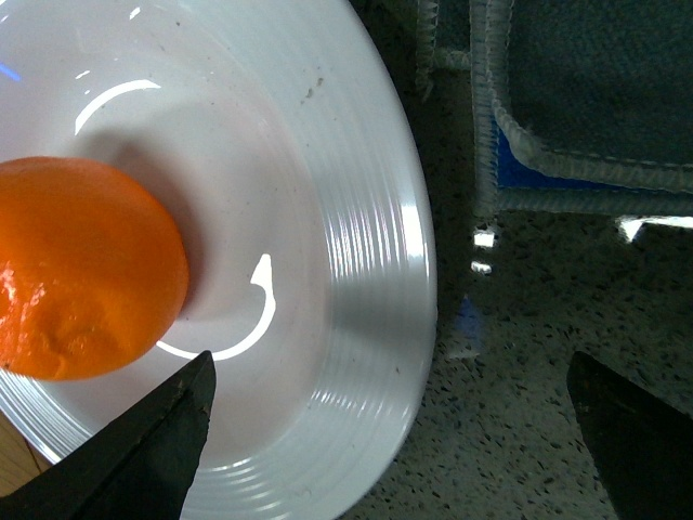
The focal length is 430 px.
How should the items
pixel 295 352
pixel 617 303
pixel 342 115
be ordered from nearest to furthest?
pixel 342 115 < pixel 617 303 < pixel 295 352

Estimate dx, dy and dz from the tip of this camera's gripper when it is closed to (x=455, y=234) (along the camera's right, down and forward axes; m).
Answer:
(0.023, -0.031, 0.024)

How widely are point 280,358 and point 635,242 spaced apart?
110 millimetres

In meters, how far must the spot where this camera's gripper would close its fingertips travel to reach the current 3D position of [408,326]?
0.011

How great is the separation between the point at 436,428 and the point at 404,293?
7.1 centimetres

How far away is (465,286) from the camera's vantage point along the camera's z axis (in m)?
0.128

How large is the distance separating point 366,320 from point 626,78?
7.9 cm

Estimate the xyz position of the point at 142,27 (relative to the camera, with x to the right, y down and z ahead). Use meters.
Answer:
(-0.060, -0.069, 0.124)

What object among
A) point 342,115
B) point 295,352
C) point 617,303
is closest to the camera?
point 342,115

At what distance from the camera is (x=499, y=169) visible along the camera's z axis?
0.357 feet

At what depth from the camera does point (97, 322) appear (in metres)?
0.120

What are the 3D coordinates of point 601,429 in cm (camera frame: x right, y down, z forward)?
(5.3, 3.4, 8.9)

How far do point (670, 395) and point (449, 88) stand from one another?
10.2 cm

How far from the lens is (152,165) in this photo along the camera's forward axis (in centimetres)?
15.0

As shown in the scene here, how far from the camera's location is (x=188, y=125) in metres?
0.139

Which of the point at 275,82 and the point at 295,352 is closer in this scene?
the point at 275,82

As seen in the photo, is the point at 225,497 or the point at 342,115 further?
the point at 225,497

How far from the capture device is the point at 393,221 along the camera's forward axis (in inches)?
3.74

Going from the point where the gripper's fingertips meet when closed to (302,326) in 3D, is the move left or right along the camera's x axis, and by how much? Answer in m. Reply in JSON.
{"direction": "left", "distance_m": 0.022}

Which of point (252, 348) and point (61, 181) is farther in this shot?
point (252, 348)

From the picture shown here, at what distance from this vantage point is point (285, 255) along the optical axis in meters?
0.140

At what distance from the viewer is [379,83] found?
0.086m

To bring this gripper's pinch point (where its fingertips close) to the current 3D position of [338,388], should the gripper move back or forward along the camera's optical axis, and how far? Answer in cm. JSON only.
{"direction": "forward", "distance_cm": 2.2}

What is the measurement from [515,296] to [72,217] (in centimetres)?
12.6

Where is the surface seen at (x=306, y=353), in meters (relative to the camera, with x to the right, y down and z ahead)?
(-0.013, 0.028, 0.137)

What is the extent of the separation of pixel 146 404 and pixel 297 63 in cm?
7.6

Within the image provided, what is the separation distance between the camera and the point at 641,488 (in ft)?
0.258
